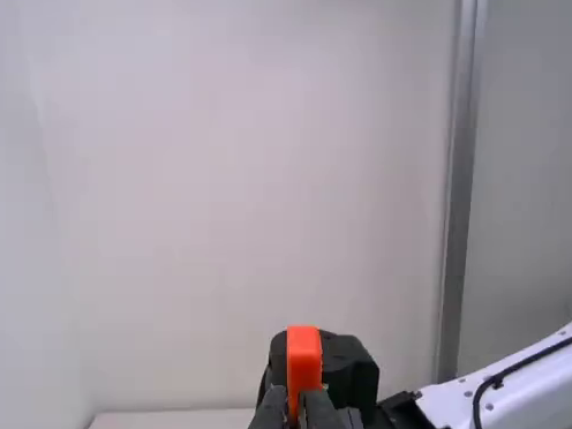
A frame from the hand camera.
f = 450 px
- Range to point (47, 15)?
- approximately 31.9 inches
- Does point (76, 142) fall at a range of less than 25 inches from the camera? True or false?
- false
- I want to know how far point (4, 36) is from the camera.
- approximately 31.6 inches
